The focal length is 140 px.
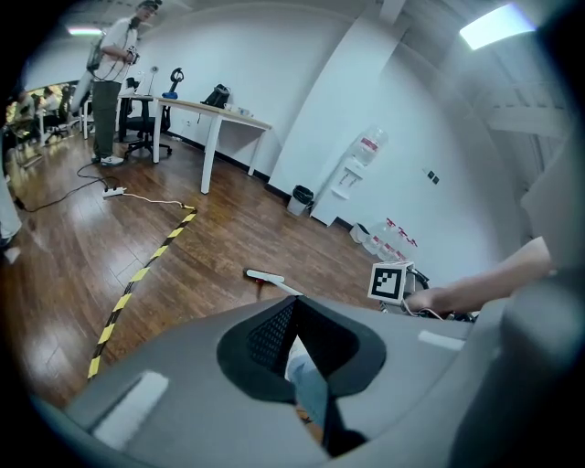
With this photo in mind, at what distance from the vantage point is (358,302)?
1.05m

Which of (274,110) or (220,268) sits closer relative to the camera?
(220,268)

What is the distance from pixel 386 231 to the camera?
173.0 cm

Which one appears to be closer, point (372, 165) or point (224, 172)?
point (372, 165)

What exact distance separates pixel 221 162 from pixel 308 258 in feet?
6.26

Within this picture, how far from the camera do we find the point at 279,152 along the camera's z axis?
172.1 cm

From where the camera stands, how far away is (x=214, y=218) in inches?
40.24

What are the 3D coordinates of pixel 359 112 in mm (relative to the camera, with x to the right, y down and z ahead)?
(796, -1400, 1248)

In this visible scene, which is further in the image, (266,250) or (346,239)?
(346,239)

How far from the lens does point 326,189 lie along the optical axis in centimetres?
159.0

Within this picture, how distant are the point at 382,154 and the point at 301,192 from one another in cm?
116.3

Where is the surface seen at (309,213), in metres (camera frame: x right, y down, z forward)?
(0.227, -0.230, 1.857)

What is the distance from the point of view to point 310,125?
4.307ft

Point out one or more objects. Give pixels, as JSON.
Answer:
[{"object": "person", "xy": [115, 72]}]

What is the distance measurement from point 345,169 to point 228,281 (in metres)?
1.52

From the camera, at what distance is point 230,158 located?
189.3cm

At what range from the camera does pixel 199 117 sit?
1.59 m

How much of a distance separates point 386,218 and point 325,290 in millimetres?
1430
